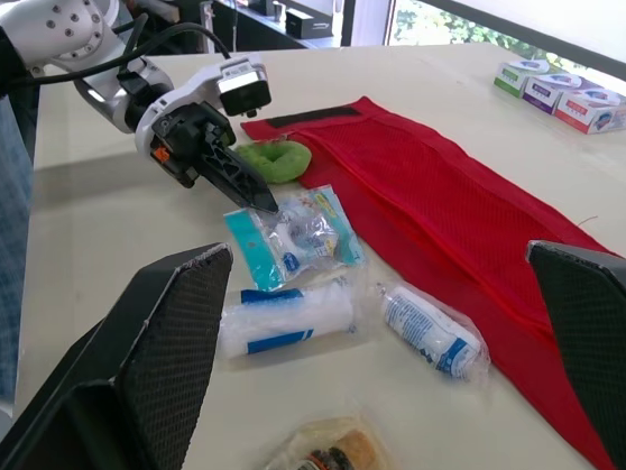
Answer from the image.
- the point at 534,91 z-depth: 0.60 meters
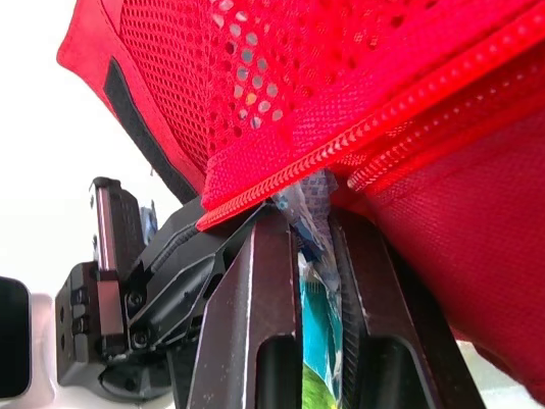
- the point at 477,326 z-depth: 0.07 meters
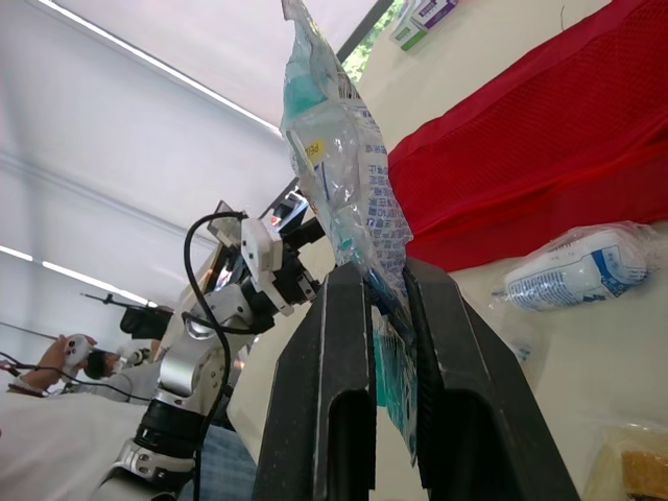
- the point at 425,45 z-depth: 0.56 meters
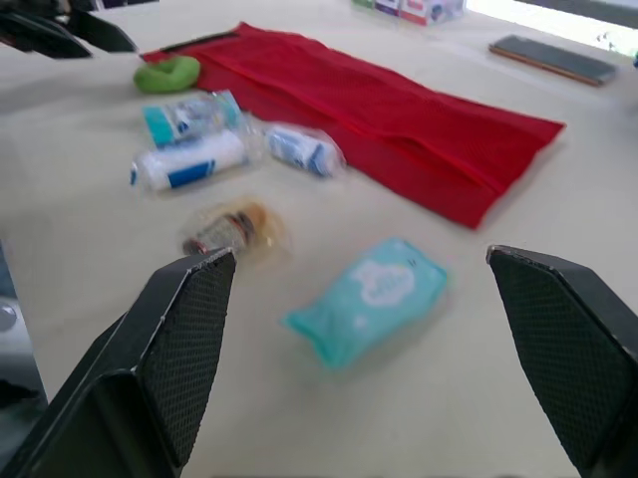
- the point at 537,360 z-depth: 0.08 meters
